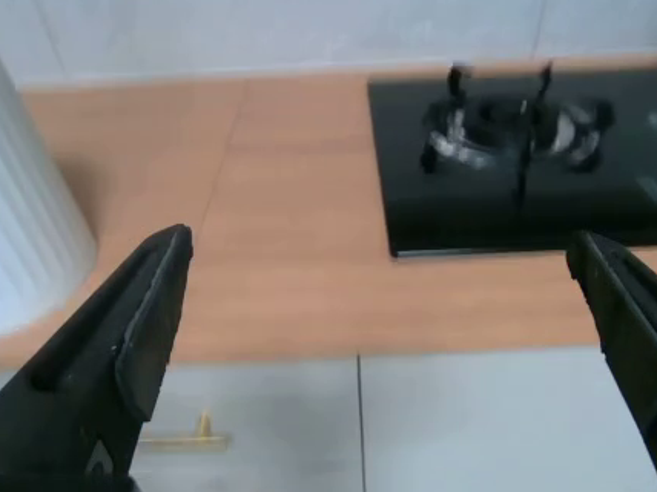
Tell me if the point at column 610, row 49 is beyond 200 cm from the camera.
no
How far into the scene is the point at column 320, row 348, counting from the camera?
42.5 cm
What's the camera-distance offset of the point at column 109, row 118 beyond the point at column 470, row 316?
30.4 cm
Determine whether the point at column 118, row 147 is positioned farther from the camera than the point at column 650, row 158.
yes
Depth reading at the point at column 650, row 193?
53.4 cm
